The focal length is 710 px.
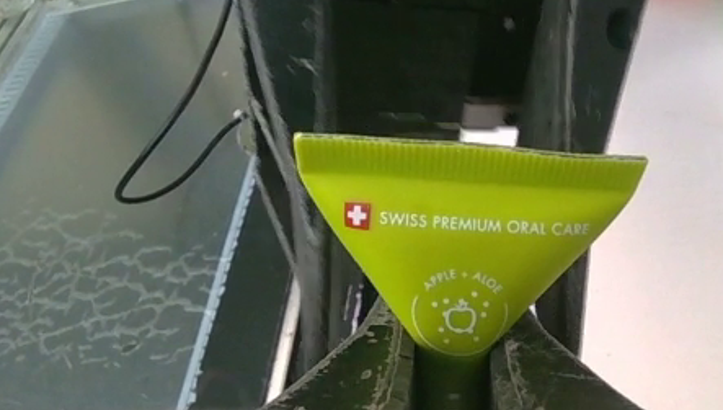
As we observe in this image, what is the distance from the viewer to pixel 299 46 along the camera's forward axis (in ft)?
0.499

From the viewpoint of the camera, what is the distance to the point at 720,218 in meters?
0.456

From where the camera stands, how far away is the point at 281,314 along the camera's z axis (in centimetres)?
53.8

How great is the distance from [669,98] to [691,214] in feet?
0.375

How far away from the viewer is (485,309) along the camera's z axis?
9.4 centimetres

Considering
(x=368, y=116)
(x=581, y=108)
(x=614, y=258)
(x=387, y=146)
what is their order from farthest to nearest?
(x=614, y=258) → (x=368, y=116) → (x=581, y=108) → (x=387, y=146)

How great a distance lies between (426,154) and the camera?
8.9 centimetres

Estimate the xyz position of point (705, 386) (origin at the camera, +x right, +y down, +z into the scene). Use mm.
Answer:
(205, 109, 395)

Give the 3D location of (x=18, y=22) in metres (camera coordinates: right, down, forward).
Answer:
(-0.441, -0.239, 0.986)

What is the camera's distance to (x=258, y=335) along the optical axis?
0.533m

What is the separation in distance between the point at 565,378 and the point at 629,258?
411mm

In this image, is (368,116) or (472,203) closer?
(472,203)

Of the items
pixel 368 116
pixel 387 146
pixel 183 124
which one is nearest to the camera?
pixel 387 146

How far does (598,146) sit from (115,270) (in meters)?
0.546

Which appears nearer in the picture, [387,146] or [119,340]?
[387,146]

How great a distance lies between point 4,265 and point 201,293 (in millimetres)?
222

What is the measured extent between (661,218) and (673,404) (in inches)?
5.36

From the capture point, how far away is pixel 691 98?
52.5 cm

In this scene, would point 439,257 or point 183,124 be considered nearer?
point 439,257

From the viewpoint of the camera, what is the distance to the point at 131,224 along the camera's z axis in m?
0.659

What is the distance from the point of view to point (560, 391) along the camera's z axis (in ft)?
0.266

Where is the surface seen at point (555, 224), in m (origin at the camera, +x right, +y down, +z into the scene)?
(0.025, 0.003, 0.089)

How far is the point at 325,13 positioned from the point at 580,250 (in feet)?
0.277
